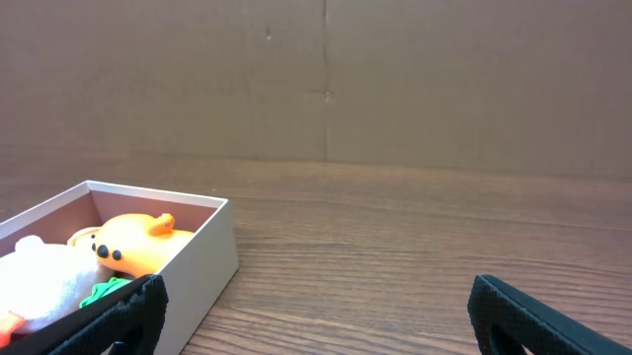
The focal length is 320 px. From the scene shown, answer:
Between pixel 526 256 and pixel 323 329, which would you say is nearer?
pixel 323 329

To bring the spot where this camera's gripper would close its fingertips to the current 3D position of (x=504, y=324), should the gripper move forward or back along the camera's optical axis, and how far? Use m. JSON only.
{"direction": "back", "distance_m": 0.018}

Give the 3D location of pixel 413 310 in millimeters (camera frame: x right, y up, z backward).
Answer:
(98, -132, -313)

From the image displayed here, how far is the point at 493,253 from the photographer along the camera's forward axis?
1.258ft

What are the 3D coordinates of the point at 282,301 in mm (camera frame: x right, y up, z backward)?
(-31, -128, -327)

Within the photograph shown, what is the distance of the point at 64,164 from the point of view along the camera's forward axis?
665 millimetres

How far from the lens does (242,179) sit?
57.9cm

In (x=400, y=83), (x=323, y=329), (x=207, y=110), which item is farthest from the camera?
(x=207, y=110)

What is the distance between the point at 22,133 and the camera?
0.75 meters

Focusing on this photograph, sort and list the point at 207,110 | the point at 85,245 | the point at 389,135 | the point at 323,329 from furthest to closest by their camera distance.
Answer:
1. the point at 207,110
2. the point at 389,135
3. the point at 85,245
4. the point at 323,329

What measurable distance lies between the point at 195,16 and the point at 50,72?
0.36 meters

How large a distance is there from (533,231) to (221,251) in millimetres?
398

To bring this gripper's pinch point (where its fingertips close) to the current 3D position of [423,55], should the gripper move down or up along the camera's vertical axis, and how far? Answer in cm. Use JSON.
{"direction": "up", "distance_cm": 23.3}

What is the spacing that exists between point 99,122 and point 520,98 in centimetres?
82.9

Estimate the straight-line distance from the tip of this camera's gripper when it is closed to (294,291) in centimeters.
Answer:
26.0

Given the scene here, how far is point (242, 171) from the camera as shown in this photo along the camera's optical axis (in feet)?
2.02

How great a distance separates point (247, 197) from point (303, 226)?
0.13m

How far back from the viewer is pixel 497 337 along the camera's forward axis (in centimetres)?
8.1

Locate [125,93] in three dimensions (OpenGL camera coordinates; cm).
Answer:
(-38.3, 17.0, -65.1)

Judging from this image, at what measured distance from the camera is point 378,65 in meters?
0.55

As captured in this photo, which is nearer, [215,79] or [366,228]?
[366,228]

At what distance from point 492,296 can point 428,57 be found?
51.8cm

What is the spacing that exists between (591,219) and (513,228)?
117mm

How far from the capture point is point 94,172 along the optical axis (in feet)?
2.05

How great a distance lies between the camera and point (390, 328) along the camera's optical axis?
0.29 meters

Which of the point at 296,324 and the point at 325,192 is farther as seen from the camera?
the point at 325,192

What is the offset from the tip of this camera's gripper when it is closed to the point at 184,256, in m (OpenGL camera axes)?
(-0.106, -0.032, -0.169)
